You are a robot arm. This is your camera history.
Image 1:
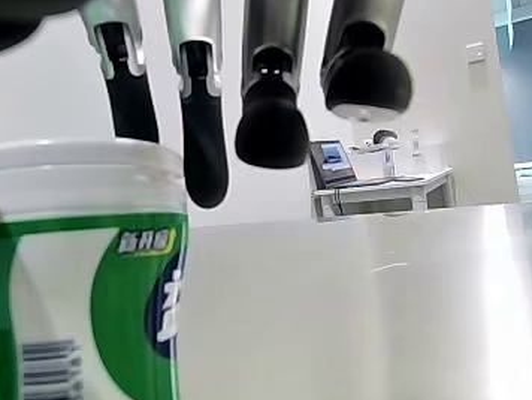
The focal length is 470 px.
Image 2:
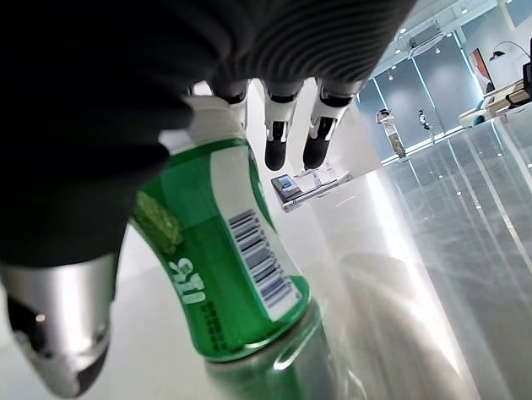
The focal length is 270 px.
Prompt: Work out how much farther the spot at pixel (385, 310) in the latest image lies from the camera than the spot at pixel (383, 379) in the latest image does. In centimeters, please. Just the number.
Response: 5

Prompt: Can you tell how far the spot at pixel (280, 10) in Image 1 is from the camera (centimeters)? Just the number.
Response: 12

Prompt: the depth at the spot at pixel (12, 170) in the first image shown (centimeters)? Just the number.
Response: 9

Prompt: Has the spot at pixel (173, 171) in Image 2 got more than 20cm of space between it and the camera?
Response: no

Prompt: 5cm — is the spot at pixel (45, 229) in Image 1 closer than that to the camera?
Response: no

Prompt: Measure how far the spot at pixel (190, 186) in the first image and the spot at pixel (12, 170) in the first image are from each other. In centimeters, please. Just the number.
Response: 5

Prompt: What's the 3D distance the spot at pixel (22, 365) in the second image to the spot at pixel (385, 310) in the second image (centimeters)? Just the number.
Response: 25

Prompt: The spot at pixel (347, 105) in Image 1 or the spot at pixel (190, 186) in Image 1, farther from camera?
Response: spot at pixel (190, 186) in Image 1

